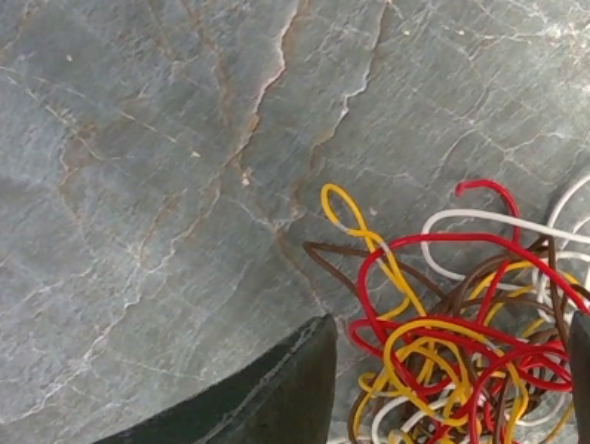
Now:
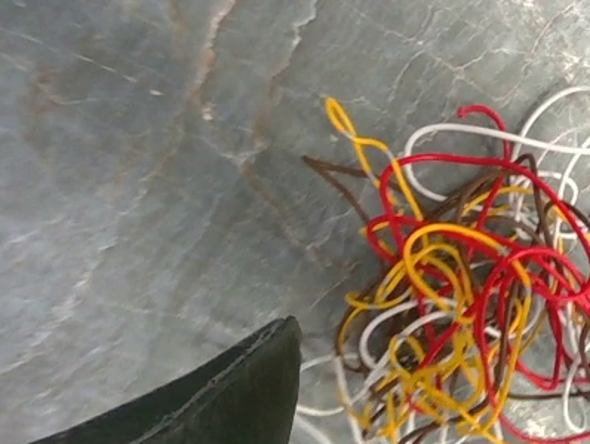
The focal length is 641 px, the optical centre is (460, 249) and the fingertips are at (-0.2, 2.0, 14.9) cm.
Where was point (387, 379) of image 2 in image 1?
out of view
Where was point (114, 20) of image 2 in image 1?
[162, 79]
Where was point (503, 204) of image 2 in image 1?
[528, 283]
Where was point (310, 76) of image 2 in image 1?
[355, 148]
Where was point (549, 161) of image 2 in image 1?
[577, 244]
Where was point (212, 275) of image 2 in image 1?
[235, 340]
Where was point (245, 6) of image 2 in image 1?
[295, 74]
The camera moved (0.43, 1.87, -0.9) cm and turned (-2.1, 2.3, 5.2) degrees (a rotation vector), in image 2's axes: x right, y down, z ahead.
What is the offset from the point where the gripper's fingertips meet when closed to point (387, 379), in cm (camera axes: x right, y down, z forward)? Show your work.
Match in image 1: out of view, so can't triangulate
Estimated depth ~ 22.3 cm
Right of the camera = (x - centre x) * depth / focal length = (387 - 460) * 22.3 / 641 = -2.5 cm
Down from the camera = (y - centre y) * depth / focal length = (379 - 249) * 22.3 / 641 = 4.5 cm
Offset = (right, down, depth) - fingertips = (-2.5, 4.5, 22.3) - (-0.2, 2.0, 14.9) = (-2.3, 2.5, 7.4) cm
Between the fingers? no
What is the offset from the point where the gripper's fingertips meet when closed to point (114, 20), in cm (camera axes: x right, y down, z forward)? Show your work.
Match in image 1: (162, 79)
Lens distortion: small
Without the rotation = (162, 79) rotated by (2.1, -2.3, -5.2) degrees = (111, 80)
Parallax in y = 80 - 20 = 60 px
Pixels from centre = 80 - 249 = -169 px
Depth = (focal length * move down - pixels from centre * move ahead) / parallax = (641 * 1.87 - (-169) * (-0.9)) / 60 = (1198.67 - 152.1) / 60 = 1046.57 / 60 = 17.4 cm
Right of the camera ~ -9.5 cm
Down from the camera ~ -6.3 cm
Offset = (right, down, depth) - fingertips = (-9.5, -6.3, 17.4) - (-0.2, 2.0, 14.9) = (-9.3, -8.3, 2.5) cm
Between the fingers? no
